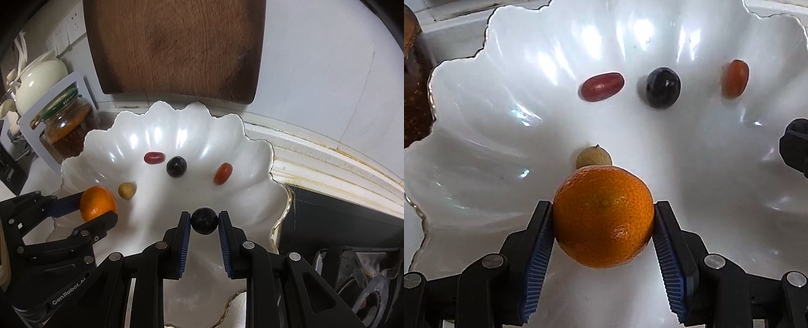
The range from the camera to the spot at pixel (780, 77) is 183 millimeters.
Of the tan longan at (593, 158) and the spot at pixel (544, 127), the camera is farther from the spot at pixel (544, 127).
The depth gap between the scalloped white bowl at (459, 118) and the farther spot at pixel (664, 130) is 42 millimeters.
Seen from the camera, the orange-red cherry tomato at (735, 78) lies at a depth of 194 millimeters.
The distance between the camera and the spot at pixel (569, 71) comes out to 204 millimeters.
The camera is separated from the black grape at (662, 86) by 187 millimeters.
